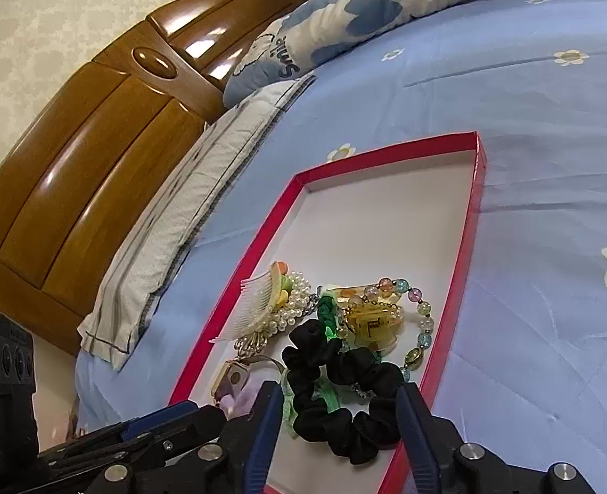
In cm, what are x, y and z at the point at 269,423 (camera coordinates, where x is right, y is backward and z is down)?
(-1.2, -9.3, 5.5)

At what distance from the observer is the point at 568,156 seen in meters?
0.178

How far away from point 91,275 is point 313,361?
2.780ft

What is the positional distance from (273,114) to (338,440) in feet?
2.222

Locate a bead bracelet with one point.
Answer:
(426, 321)

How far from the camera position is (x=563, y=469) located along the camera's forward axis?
0.049m

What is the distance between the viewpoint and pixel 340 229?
0.293 meters

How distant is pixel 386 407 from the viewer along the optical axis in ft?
0.460

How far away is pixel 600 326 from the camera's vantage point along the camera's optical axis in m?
0.107

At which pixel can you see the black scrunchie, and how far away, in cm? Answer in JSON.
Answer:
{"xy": [364, 435], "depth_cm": 13.6}

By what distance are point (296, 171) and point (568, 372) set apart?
396 mm

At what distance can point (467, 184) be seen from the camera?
230 mm

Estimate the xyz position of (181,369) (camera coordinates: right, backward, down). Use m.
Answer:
(-0.136, -0.321, 0.126)

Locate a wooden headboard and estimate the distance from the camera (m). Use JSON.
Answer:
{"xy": [88, 152], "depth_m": 0.781}

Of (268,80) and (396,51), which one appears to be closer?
(396,51)

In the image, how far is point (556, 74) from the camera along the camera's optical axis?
0.233 meters

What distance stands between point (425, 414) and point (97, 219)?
0.948m

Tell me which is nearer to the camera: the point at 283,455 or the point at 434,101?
the point at 283,455

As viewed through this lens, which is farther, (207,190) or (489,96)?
(207,190)

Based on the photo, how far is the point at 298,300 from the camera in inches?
9.74
